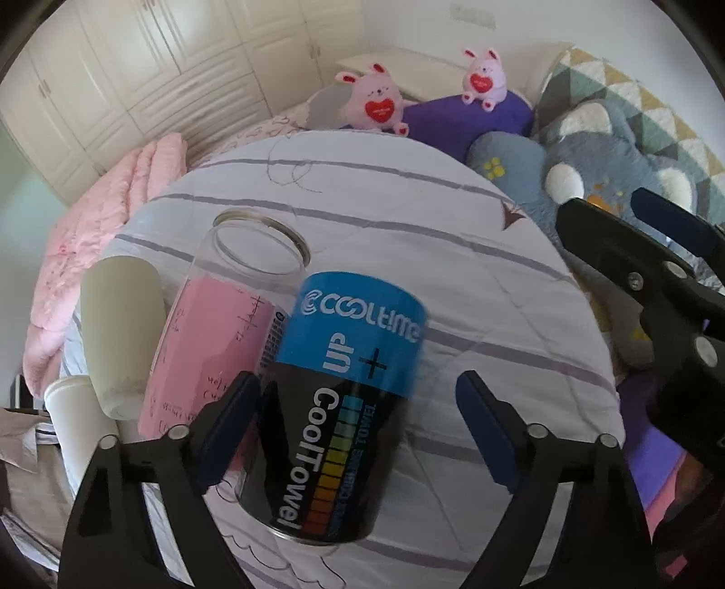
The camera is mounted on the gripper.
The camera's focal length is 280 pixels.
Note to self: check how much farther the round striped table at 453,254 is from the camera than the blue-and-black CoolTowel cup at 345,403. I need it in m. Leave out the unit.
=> 0.082
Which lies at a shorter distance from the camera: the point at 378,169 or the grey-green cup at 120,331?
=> grey-green cup at 120,331
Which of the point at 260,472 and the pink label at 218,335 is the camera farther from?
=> pink label at 218,335
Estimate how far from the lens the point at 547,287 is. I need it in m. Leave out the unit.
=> 0.153
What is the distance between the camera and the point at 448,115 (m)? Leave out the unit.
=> 0.493
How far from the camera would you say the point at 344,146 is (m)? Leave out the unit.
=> 0.246
